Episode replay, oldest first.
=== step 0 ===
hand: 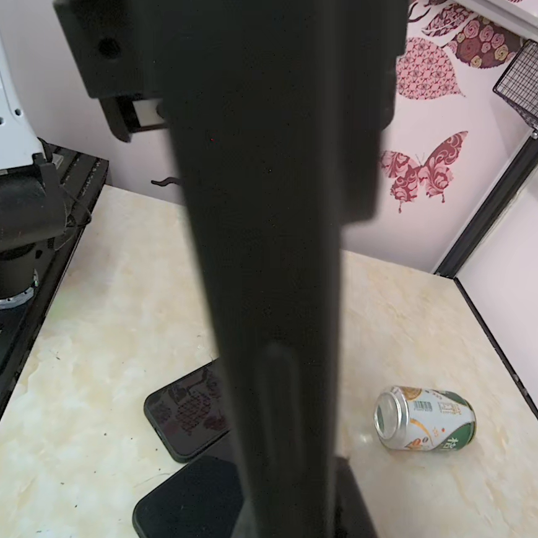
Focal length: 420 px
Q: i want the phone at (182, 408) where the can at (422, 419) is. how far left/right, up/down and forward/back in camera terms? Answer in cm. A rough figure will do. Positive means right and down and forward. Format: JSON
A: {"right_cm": 26, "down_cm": 3, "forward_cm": 5}
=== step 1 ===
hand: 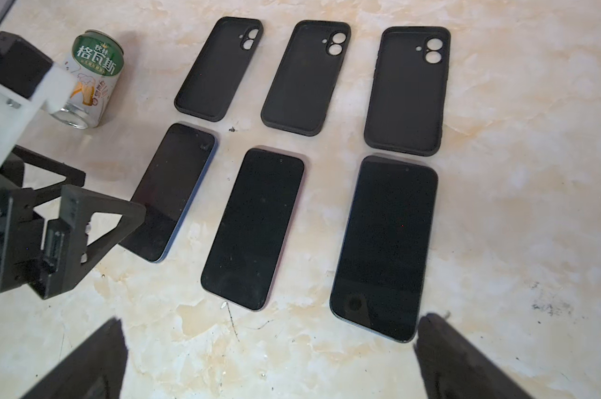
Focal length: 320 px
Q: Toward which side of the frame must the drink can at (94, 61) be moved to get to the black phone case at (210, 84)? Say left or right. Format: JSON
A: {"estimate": "right"}
